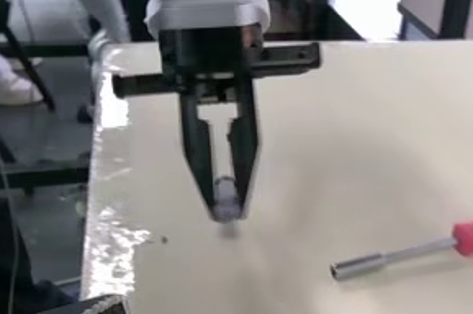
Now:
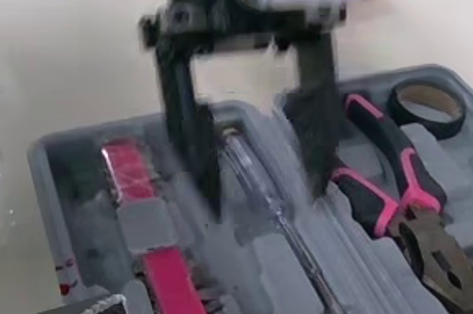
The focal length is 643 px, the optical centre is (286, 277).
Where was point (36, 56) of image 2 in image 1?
[185, 269]
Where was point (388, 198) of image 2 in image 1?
out of view
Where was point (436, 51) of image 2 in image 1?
out of view
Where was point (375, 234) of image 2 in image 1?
out of view
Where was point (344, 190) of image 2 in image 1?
out of view
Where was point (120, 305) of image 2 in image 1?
on the gripper
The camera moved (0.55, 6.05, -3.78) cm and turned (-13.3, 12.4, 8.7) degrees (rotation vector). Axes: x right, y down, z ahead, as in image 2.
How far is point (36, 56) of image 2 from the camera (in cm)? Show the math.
Match in image 1: (185, 269)
Lens distortion: small
Corrected for the turn = (185, 269) rotated by (13.3, -12.4, -8.7) degrees = (18, 140)
Shift in y = 140 - 56 = 84 px
Pixels from centre = 140 - 277 = -137 px
Depth = (focal length * move down - pixels from centre * move ahead) / shift = (643 * 6.05 - (-137) * (-3.78)) / 84 = (3890.15 - 517.86) / 84 = 3372.29 / 84 = 40.1 cm
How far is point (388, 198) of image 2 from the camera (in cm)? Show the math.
Match in image 1: out of view, so can't triangulate
Depth ≈ 29.9 cm
